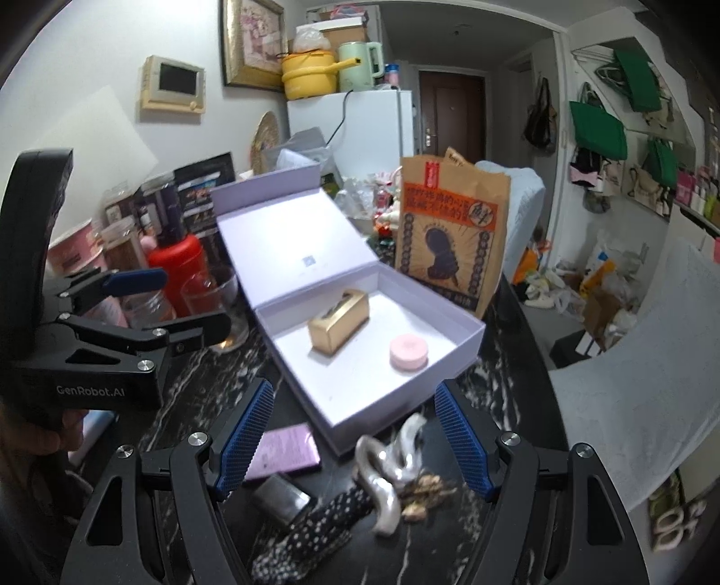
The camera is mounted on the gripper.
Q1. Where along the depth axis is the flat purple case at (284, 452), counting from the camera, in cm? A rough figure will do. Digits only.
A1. 24

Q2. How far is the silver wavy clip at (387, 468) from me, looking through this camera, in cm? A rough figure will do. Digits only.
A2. 21

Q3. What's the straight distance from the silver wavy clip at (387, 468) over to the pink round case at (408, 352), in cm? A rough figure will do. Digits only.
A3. 16

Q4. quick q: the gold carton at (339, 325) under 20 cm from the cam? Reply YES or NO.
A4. NO

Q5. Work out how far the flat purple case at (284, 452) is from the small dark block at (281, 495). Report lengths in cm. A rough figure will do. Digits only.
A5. 6

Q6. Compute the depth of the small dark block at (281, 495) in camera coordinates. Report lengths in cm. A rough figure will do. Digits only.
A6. 19

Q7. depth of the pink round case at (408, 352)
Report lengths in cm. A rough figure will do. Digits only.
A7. 34

